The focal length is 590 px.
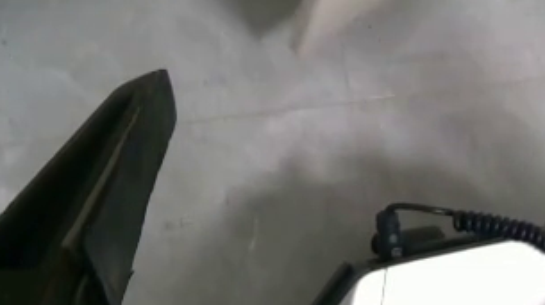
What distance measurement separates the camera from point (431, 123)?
0.836m

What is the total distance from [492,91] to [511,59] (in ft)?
0.201

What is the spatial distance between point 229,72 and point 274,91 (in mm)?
68

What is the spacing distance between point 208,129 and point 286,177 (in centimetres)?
12.7

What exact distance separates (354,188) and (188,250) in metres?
0.240

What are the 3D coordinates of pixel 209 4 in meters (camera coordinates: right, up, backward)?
(-0.089, 0.212, -0.837)

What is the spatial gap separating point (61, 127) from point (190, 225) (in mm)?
215

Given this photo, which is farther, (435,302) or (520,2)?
(520,2)

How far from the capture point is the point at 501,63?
84.7 centimetres

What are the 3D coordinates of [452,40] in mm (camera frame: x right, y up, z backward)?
(270, 170, -847)

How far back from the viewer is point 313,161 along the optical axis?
32.53 inches

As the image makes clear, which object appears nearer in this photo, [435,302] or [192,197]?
[435,302]

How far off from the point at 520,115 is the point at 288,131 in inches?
13.85

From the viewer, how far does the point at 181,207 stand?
816 mm

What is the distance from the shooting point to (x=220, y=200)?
81.8 centimetres

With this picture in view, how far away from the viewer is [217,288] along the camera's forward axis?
81.0cm

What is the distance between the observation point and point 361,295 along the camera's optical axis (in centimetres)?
58.3

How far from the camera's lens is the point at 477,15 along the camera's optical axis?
0.851 metres

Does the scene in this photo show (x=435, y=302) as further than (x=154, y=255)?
No

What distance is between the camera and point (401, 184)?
0.828 metres

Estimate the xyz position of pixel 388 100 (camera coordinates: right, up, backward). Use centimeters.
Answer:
(16.8, 7.6, -83.7)
